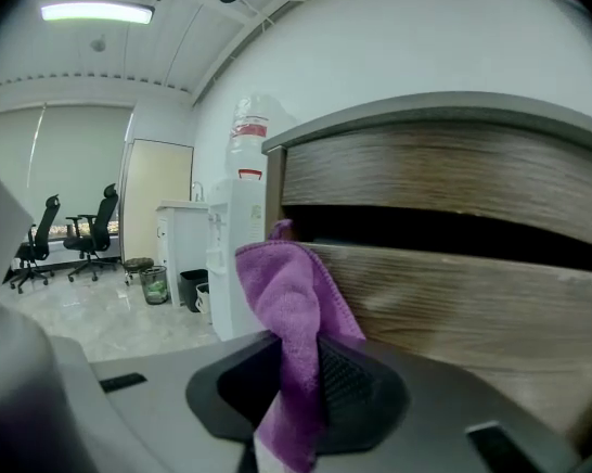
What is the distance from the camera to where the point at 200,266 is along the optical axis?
50.57 inches

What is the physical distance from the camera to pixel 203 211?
1229 millimetres

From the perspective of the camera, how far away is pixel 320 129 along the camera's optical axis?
0.109 metres

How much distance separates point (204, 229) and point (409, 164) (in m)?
1.444

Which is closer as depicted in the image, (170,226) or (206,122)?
(170,226)

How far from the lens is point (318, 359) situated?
8.6cm

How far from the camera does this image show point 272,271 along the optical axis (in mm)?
110

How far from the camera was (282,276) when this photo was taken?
106 millimetres

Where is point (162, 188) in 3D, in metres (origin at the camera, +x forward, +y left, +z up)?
(2.072, 2.032, 0.773)

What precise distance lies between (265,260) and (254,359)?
0.206 ft

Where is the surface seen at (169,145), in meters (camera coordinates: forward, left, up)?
(2.108, 2.018, 1.497)

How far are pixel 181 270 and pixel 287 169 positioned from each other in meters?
1.428

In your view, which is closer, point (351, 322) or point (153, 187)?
point (351, 322)

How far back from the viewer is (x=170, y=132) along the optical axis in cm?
215.1

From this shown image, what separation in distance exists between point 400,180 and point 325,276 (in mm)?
75

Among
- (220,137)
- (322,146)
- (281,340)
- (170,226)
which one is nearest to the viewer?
(281,340)

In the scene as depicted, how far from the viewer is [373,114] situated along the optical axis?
8.3 cm

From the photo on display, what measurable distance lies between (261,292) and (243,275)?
0.019 meters

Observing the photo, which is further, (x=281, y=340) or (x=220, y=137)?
(x=220, y=137)

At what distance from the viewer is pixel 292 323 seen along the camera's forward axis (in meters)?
0.091

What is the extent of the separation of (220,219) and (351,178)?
71.5 cm

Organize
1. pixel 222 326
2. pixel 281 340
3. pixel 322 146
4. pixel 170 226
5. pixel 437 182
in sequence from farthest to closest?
1. pixel 170 226
2. pixel 222 326
3. pixel 322 146
4. pixel 281 340
5. pixel 437 182

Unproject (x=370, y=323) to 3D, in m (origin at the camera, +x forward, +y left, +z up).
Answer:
(0.089, -0.047, -0.054)
